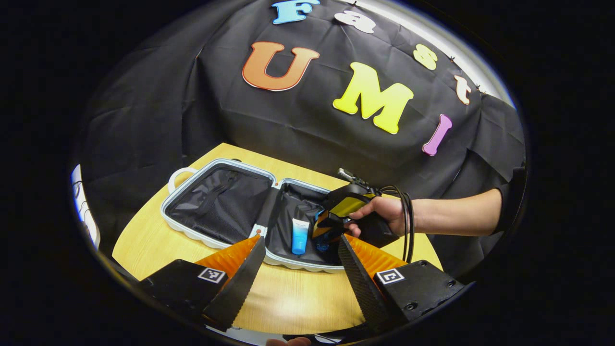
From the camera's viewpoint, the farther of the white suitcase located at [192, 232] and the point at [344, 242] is the white suitcase located at [192, 232].
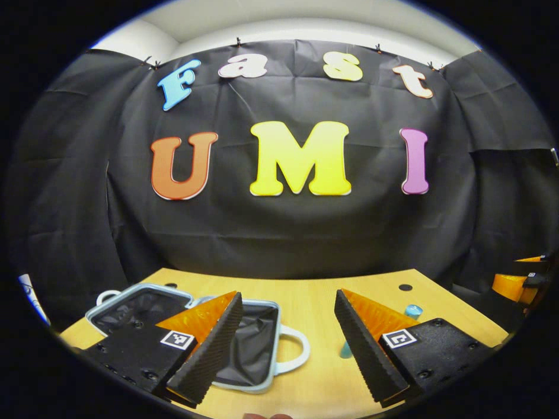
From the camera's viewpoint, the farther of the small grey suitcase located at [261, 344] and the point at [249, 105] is the point at [249, 105].
